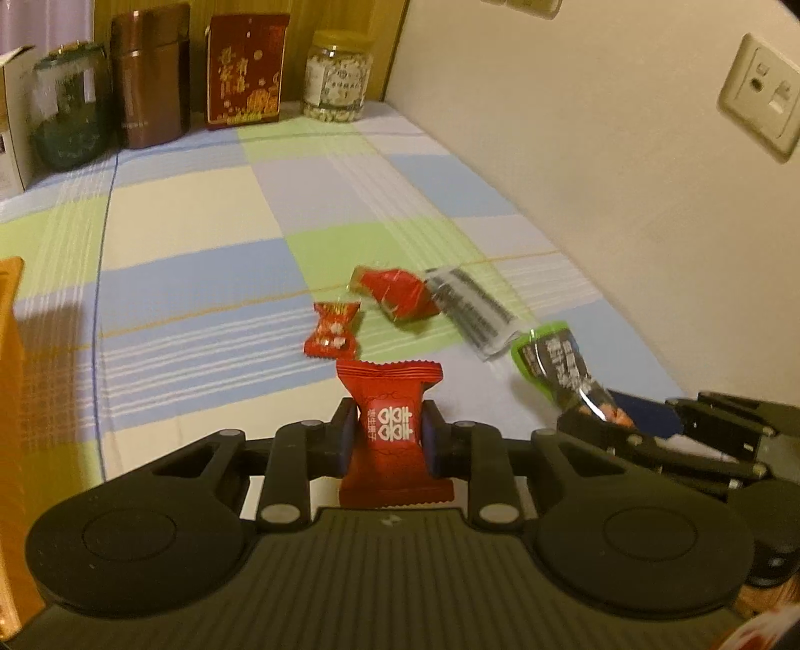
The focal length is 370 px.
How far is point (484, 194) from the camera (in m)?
0.45
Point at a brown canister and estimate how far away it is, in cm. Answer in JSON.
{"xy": [148, 39], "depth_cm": 28.0}
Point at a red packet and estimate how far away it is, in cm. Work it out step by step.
Position in the image: (401, 294)
Endpoints: (383, 309), (409, 272)
Size in pixels = √((409 - 383)² + (309 - 272)²) = 45 px
Actual size ≈ 3.1 cm
Depth = focal length × actual size / size in pixels = 370 × 3.1 / 45 = 25.5 cm
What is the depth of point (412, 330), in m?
0.27
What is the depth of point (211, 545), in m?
0.05
